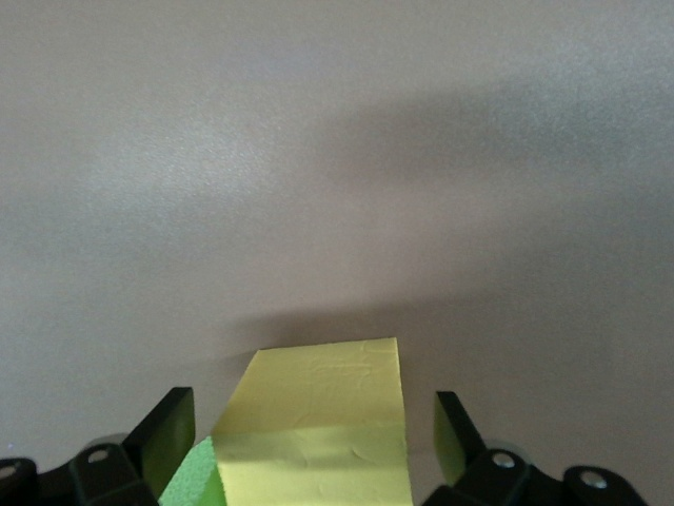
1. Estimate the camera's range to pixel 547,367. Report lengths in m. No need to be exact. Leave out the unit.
0.18
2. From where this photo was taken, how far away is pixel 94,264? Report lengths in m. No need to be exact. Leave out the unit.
0.18
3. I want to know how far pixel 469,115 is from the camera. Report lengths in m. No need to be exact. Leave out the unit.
0.16
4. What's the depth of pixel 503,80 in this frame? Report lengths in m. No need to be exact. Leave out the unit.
0.16
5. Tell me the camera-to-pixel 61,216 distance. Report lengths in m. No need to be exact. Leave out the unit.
0.18
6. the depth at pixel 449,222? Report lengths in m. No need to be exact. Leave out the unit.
0.17
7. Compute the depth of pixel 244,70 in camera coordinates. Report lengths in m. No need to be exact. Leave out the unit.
0.16
